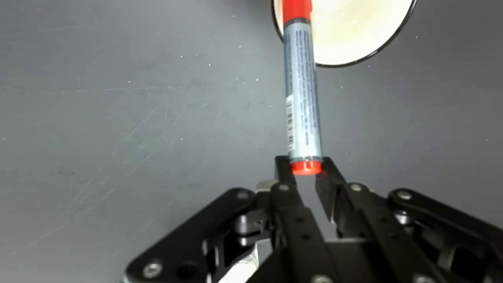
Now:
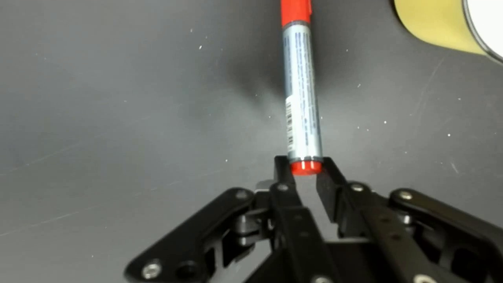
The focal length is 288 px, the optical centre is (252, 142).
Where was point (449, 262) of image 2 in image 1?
on the gripper
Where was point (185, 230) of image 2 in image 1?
on the gripper
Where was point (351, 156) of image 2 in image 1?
[230, 100]
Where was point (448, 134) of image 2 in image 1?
hidden
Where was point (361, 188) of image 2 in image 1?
on the gripper
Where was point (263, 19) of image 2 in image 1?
out of view
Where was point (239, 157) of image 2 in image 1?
[139, 82]
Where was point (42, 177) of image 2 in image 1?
out of view
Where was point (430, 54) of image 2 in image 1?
hidden
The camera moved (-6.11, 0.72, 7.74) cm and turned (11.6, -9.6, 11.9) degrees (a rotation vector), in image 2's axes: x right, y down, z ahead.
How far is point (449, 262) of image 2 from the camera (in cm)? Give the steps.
Same point in image 1: it moves with the camera, so can't triangulate
Depth by eye ≈ 10.3 cm
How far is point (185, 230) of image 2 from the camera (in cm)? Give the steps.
Same point in image 1: it moves with the camera, so can't triangulate
Depth by eye ≈ 9.8 cm
